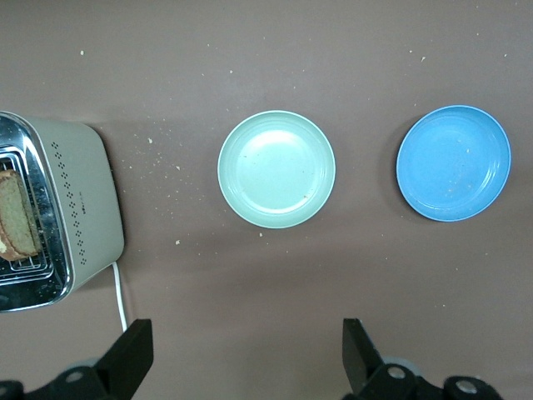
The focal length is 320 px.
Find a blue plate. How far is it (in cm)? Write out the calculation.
Location: (454, 156)
Edge pixels: (411, 205), (496, 120)
Size in pixels = sqrt((496 - 411)^2 + (205 - 120)^2) = 120 px
True size: about 19.8 cm
Distance from the camera = focal length * true size / size in pixels = 320 * 19.8 / 120 = 52.8 cm
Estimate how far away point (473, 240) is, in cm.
58.9
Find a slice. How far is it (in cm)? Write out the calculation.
Location: (19, 243)
Edge pixels: (19, 177), (19, 259)
Size in pixels = 259 - 177 = 82 px
True size: about 9.8 cm
Distance from the camera = focal length * true size / size in pixels = 320 * 9.8 / 82 = 38.2 cm
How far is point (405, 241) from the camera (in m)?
0.588
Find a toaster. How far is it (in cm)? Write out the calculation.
Location: (58, 157)
Edge pixels: (62, 122), (62, 298)
Size in pixels = 298 - 122 = 176 px
True size: about 24.3 cm
Distance from the camera = focal length * true size / size in pixels = 320 * 24.3 / 176 = 44.2 cm
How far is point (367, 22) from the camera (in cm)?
53.0
